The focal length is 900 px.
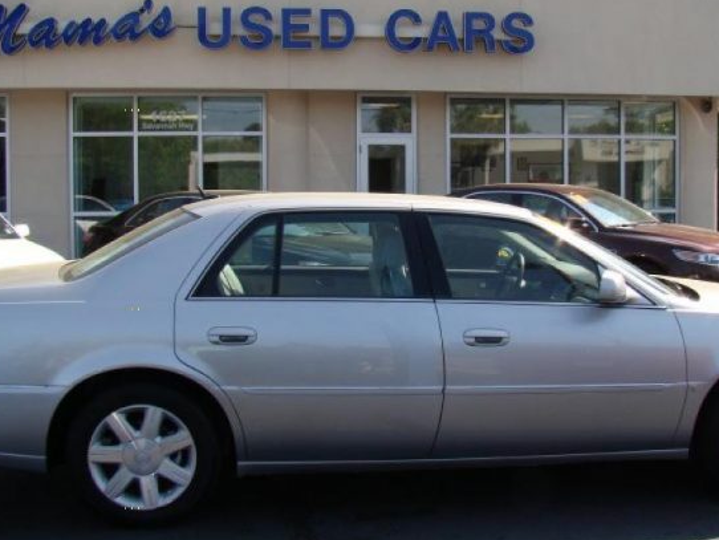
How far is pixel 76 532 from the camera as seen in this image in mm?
4315

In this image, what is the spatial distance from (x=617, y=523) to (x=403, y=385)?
1256 mm

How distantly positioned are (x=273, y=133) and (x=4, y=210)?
4.94 metres

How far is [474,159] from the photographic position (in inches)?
661

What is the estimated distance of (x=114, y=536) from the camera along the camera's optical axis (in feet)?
13.9

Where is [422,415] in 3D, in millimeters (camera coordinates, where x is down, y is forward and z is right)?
(687, 4278, 298)

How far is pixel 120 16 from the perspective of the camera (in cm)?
1520

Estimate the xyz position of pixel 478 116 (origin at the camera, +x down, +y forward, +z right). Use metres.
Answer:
(-2.88, 16.74, 2.22)

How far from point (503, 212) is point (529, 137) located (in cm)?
1270

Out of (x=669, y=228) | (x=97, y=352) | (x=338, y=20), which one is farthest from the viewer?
(x=338, y=20)

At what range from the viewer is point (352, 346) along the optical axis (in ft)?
13.9

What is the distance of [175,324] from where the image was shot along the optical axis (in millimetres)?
4233

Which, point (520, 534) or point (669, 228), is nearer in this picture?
point (520, 534)

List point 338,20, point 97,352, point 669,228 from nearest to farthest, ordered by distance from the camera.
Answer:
point 97,352
point 669,228
point 338,20

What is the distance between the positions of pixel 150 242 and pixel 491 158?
13.0 metres

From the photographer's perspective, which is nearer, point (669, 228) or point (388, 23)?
point (669, 228)

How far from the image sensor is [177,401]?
4.23 metres

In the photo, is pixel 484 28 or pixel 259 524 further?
pixel 484 28

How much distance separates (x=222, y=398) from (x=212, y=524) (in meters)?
0.66

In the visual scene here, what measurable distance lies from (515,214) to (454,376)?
972 mm

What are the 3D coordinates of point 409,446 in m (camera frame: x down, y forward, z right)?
(0.84, 4.33, 0.24)

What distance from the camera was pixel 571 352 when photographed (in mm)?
4342

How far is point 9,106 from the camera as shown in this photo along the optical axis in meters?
16.0
